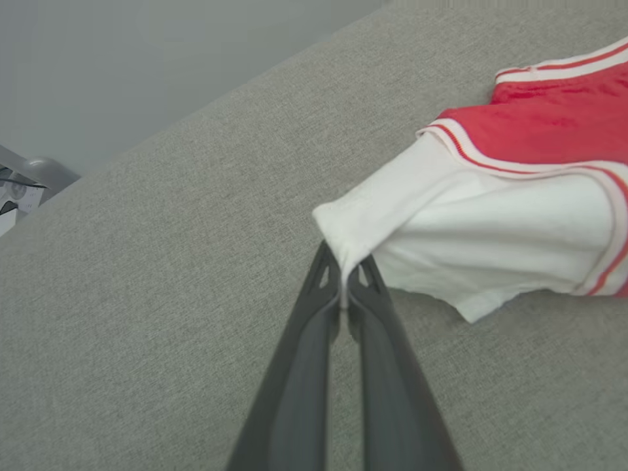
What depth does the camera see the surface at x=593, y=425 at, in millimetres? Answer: Roughly 131 mm.
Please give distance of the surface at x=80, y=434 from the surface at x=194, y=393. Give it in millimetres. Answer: Roughly 75 mm.
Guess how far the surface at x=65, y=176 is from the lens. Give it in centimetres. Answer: Roughly 50.5 cm.
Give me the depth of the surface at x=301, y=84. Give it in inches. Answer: Roughly 9.7 in.
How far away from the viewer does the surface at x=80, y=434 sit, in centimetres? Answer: Roughly 18.3 cm.
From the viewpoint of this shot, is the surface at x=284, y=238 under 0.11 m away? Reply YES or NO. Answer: NO.
